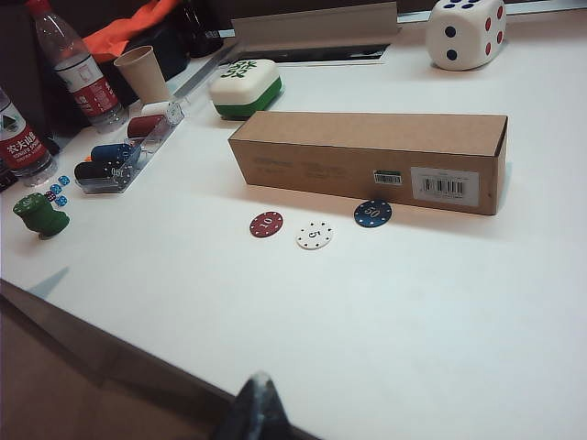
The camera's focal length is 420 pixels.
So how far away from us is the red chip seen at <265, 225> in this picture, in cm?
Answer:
46.2 centimeters.
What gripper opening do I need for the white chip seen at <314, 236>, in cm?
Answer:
3.8 centimeters.
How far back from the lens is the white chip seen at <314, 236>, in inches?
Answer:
16.8 inches.
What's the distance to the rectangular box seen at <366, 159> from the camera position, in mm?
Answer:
410 millimeters.
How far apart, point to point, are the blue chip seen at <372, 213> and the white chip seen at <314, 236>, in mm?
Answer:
65 millimeters.
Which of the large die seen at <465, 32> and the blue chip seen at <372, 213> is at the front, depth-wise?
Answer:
The blue chip.
